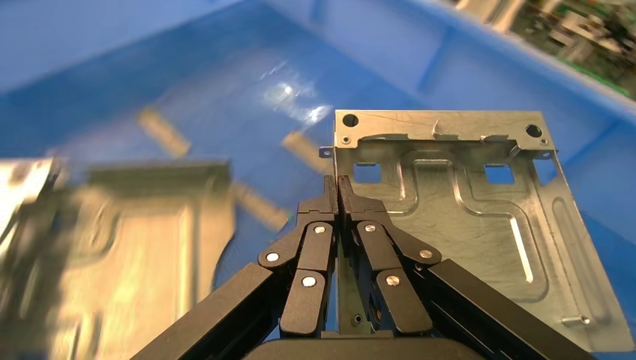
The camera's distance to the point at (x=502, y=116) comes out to 0.18 meters.
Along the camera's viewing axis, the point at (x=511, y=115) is 0.18 meters out.
